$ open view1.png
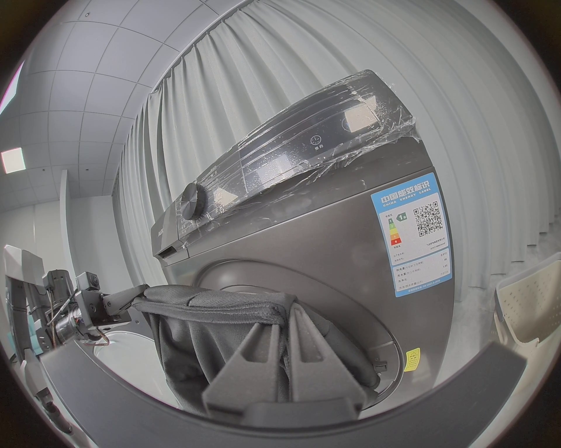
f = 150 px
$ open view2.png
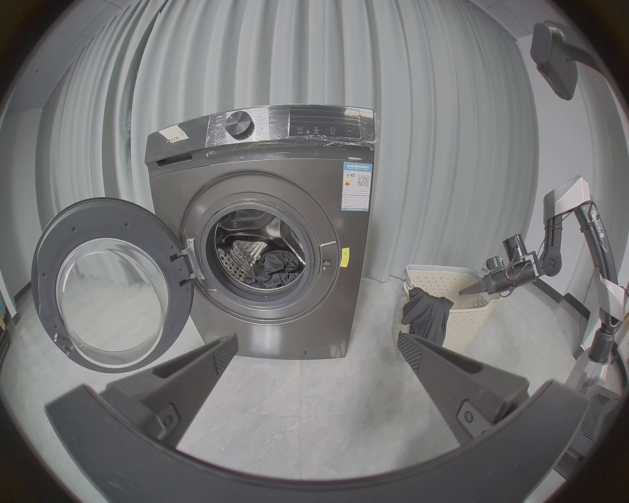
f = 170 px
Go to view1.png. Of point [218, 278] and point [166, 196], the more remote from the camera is point [166, 196].
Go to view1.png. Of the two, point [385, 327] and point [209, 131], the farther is point [209, 131].
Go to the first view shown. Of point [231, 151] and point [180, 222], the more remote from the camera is point [180, 222].
